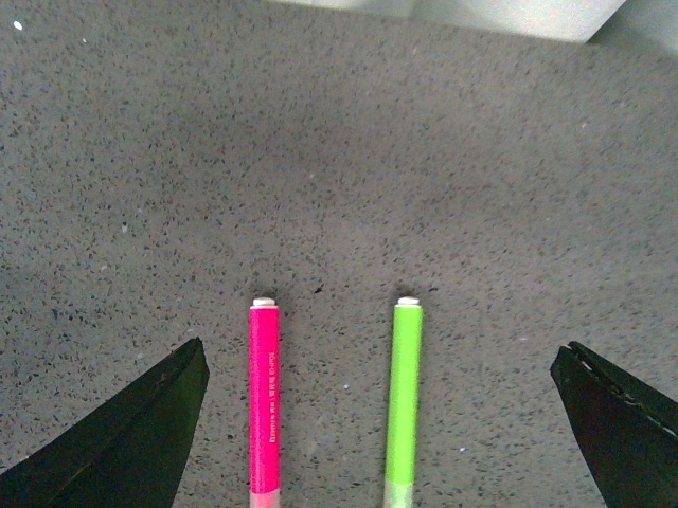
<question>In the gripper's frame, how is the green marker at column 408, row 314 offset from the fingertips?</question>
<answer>Right: 3.0 centimeters, down: 7.3 centimeters and forward: 11.0 centimeters.</answer>
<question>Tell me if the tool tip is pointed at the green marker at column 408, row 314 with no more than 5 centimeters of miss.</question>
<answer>No.</answer>
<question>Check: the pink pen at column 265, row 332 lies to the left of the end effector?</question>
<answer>Yes.</answer>
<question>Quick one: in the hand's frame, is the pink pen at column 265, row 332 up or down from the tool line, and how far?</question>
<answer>Down: 7.6 centimeters.</answer>
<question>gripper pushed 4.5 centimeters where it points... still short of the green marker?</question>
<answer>Yes.</answer>
